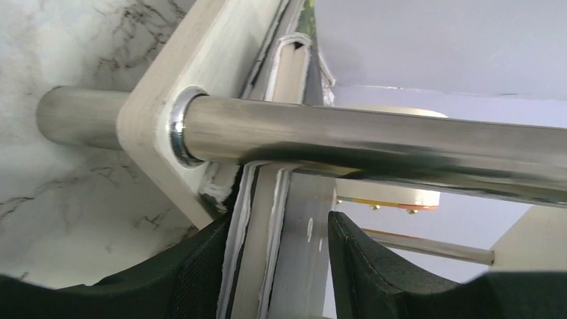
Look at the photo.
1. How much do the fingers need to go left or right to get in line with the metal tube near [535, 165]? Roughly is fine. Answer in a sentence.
The lateral offset of the metal tube near [535, 165] from the gripper fingertips is 3 in right.
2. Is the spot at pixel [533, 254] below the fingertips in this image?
Yes.
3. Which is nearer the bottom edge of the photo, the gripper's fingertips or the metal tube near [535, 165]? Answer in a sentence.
The gripper's fingertips are nearer the bottom of the photo than the metal tube near [535, 165].
